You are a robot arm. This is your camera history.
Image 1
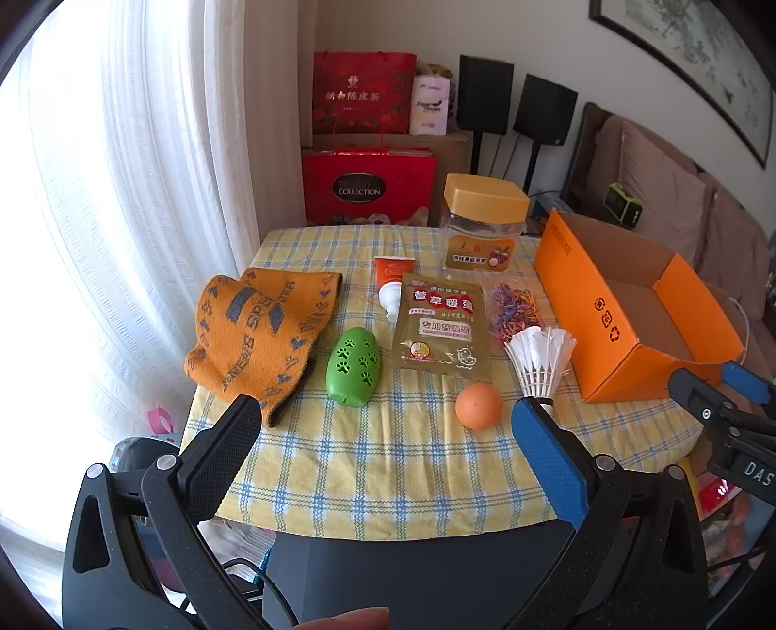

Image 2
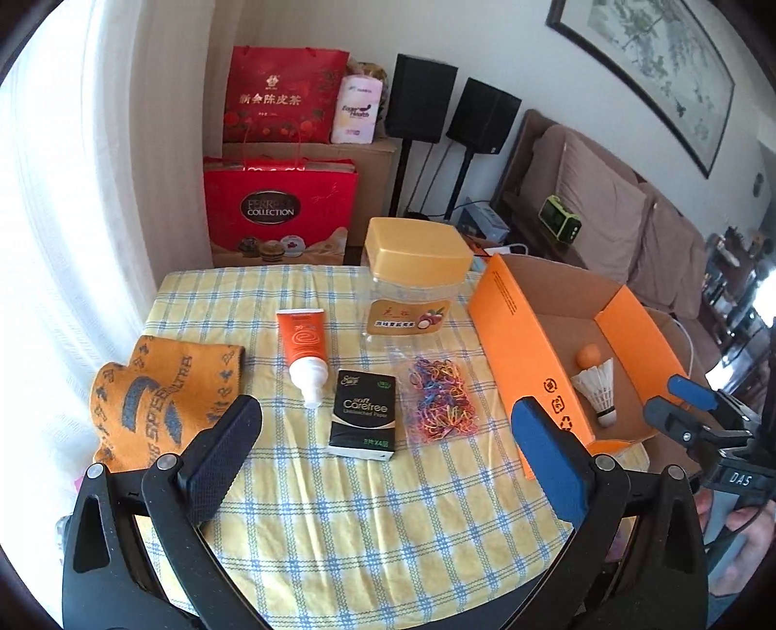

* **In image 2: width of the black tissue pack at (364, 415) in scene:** 5.2 cm
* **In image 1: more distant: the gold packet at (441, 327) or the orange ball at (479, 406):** the gold packet
